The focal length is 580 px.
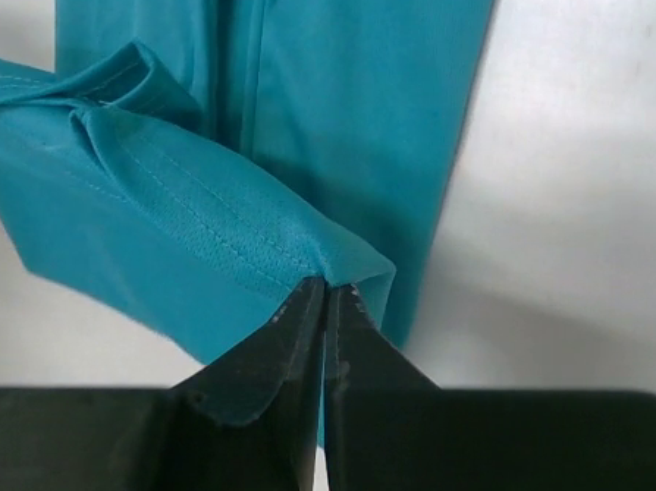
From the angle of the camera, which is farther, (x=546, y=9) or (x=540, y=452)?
(x=546, y=9)

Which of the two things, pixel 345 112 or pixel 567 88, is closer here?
pixel 567 88

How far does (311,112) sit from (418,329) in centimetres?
10.0

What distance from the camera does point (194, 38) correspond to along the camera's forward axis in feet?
0.80

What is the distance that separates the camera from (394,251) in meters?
0.23

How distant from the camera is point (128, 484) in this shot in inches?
1.24

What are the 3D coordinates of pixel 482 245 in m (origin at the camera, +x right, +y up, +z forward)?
(0.058, 0.000, 0.214)

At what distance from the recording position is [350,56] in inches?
8.75

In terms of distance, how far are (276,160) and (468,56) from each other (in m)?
0.09

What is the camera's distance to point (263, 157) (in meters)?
0.25

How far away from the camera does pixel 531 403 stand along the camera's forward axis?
1.33 inches

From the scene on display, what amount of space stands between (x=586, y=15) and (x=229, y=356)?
0.16 metres

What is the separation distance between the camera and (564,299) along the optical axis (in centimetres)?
20.4

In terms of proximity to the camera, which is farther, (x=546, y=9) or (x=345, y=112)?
(x=345, y=112)

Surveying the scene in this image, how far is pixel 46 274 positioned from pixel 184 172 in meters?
0.20

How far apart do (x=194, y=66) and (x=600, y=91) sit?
163 mm

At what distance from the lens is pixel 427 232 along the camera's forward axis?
0.732 feet

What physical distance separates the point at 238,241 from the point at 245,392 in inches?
3.74

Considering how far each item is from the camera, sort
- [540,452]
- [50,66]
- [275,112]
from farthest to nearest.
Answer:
[50,66] → [275,112] → [540,452]

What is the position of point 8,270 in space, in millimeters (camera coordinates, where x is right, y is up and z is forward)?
(-205, -16, 375)

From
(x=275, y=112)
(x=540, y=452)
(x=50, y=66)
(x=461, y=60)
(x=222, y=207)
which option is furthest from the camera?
(x=50, y=66)

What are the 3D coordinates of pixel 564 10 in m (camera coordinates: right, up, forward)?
(0.077, 0.077, 0.182)

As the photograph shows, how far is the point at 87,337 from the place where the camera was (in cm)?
34.9
